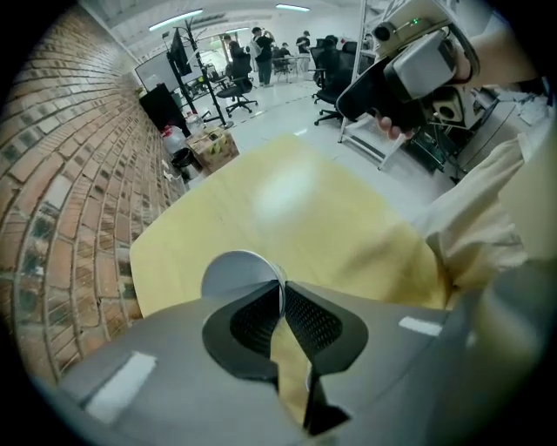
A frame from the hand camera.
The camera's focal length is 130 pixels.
From the camera, how far is the surface at 339,193, in meters?
approximately 0.255 metres

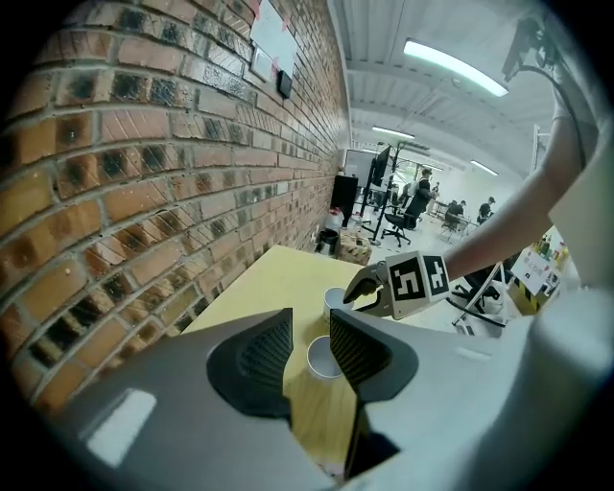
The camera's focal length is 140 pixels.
From the camera, how far is the surface at 293,299, in meters?
approximately 0.415 metres

